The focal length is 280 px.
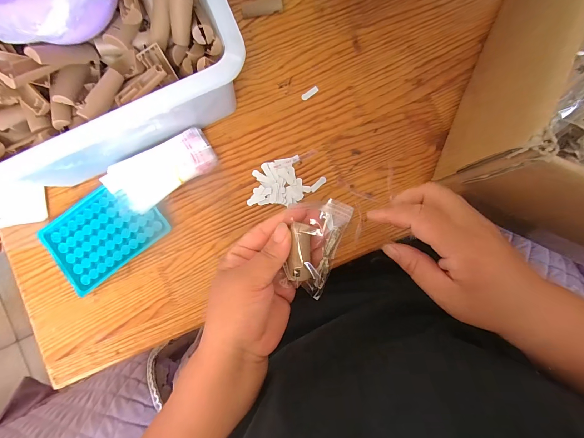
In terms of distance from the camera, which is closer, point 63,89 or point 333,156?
point 63,89

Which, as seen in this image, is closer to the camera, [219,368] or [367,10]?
[219,368]

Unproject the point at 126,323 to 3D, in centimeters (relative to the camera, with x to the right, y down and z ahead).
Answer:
(-19.6, 12.4, 33.1)

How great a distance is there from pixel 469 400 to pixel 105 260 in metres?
0.395

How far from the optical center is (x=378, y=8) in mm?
339

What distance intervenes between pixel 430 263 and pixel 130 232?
1.059ft

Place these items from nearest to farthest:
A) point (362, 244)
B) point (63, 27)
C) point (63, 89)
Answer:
point (63, 27)
point (63, 89)
point (362, 244)

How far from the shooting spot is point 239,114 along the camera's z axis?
13.50 inches

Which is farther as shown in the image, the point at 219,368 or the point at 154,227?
the point at 154,227

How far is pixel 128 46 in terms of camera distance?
0.243 meters

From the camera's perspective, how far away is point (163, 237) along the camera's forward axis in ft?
1.094

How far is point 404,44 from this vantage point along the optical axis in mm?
338

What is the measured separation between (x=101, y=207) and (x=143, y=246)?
7.0cm

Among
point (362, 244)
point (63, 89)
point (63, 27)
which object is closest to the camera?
point (63, 27)

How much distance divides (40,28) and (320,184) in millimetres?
265

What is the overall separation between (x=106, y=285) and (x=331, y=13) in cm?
42.7

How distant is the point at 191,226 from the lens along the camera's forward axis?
0.335 m

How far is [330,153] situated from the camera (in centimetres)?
33.6

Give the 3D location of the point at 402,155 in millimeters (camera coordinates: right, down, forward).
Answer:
(131, -76, 332)

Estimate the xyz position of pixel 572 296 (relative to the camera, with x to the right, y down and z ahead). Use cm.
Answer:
(21.1, 5.8, 21.0)

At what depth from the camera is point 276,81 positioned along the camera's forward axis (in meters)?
0.343

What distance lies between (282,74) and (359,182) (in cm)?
16.3

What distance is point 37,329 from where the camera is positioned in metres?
0.330
